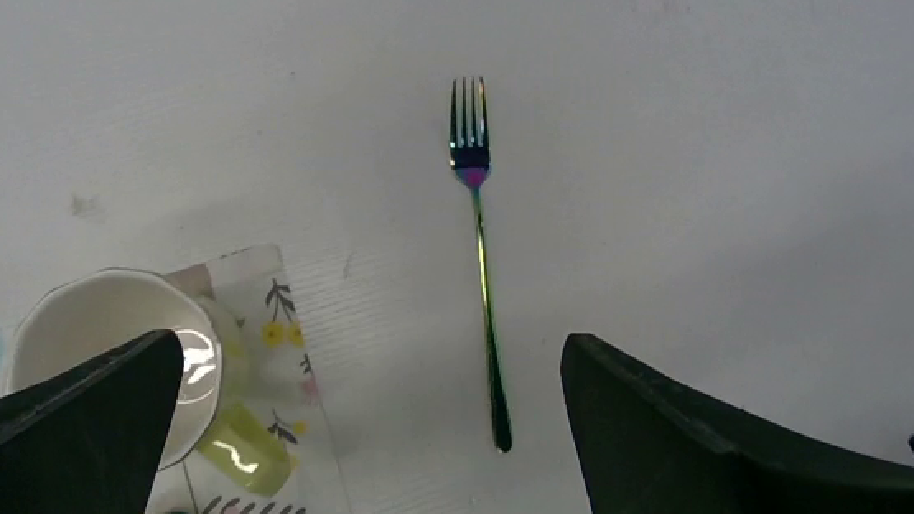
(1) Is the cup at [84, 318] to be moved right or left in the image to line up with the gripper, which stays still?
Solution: right
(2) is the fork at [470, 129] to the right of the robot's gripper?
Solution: yep
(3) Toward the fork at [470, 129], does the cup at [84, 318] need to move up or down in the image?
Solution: up
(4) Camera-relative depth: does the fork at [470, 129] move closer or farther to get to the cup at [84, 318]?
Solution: closer
